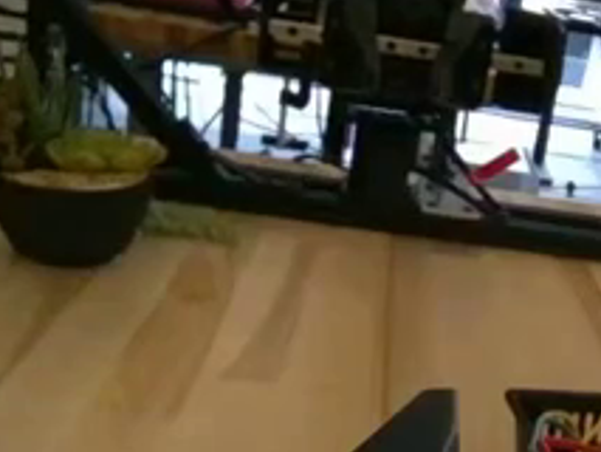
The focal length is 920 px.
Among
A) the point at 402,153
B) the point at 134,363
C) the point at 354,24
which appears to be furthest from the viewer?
the point at 402,153

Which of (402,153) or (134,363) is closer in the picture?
(134,363)

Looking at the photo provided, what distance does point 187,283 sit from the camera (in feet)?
2.01

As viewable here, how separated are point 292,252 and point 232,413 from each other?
0.24 metres

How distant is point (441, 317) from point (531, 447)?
0.24 meters

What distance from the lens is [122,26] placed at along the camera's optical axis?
1866 mm

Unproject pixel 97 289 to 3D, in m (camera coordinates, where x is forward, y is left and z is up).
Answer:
(0.594, 0.120, -0.040)

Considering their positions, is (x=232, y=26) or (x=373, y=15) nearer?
(x=373, y=15)

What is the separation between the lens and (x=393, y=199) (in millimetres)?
758

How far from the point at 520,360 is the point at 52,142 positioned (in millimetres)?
324

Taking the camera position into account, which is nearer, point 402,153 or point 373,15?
point 373,15

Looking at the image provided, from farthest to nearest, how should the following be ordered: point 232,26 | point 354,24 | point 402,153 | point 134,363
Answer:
point 232,26 > point 402,153 > point 354,24 > point 134,363

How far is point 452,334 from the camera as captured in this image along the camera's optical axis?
579 mm

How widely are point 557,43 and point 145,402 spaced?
0.32m

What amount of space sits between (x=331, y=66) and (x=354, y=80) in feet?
0.06

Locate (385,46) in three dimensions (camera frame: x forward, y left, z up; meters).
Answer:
(0.583, -0.054, 0.111)

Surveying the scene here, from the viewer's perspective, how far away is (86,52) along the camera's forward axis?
2.567ft

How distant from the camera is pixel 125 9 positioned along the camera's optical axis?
6.214 ft

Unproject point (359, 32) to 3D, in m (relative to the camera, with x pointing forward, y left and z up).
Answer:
(0.564, -0.037, 0.115)

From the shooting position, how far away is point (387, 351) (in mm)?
547

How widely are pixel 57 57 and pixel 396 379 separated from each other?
34.6 centimetres

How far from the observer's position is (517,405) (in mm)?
400

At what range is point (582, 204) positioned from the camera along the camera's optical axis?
2.763ft
